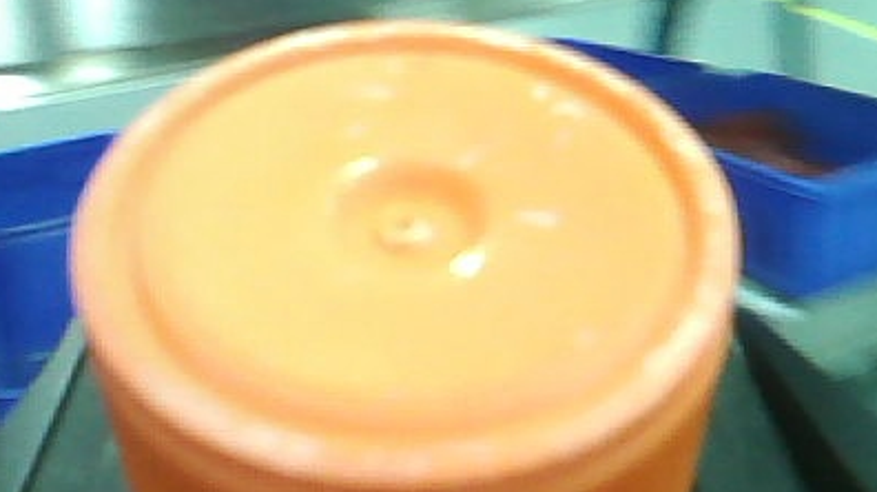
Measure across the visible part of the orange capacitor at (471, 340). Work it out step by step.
Real size ~ 4.4 cm
Endpoints: (87, 340), (729, 340)
Size in pixels = 729 - 87 = 642 px
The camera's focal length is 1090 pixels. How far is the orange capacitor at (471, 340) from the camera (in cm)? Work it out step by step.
Distance from the camera = focal length * real size / size in pixels = 1090 * 4.4 / 642 = 7.5 cm
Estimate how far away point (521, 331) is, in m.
0.074
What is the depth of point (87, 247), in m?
0.082
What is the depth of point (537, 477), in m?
0.069
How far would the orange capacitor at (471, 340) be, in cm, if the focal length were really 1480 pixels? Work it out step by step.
Distance from the camera = focal length * real size / size in pixels = 1480 * 4.4 / 642 = 10.1 cm
